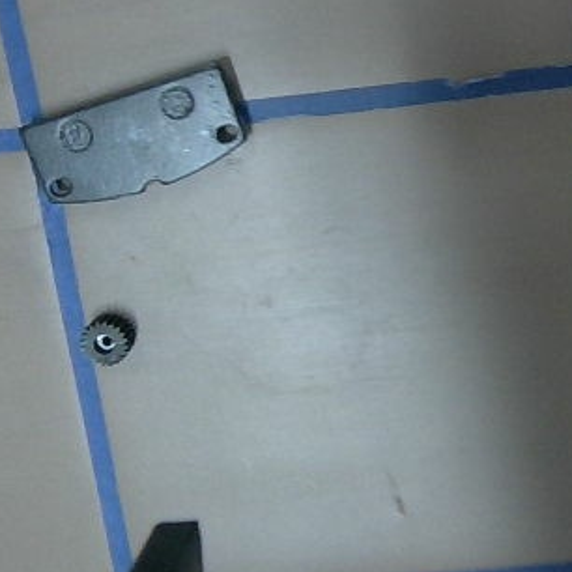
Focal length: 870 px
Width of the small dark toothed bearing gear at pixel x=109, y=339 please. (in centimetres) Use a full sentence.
The physical width of the small dark toothed bearing gear at pixel x=109, y=339 comes out to 2.3 centimetres.
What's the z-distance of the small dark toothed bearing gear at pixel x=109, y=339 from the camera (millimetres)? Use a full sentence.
In this image, the depth of the small dark toothed bearing gear at pixel x=109, y=339 is roughly 391 millimetres.
